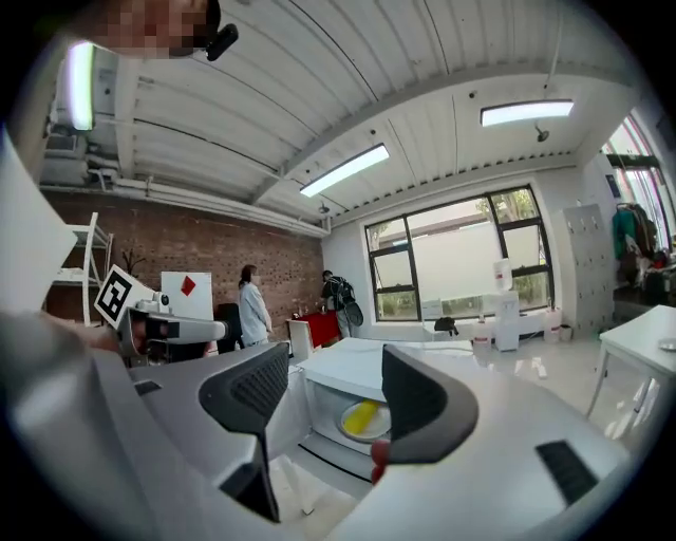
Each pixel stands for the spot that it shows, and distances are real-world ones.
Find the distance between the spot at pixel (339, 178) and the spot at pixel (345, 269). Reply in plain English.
That's roughly 2.19m.
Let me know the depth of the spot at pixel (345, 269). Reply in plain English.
Maybe 3.65m.
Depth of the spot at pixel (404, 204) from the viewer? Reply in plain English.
Around 2.88m.
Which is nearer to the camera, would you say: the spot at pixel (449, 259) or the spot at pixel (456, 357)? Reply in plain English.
The spot at pixel (456, 357).
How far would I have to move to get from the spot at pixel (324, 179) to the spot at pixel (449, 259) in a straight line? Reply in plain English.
Roughly 2.58m.
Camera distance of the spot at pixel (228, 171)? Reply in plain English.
The camera is 1.74m from the spot at pixel (228, 171).
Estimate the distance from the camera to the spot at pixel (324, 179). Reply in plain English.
That's 1.77m.
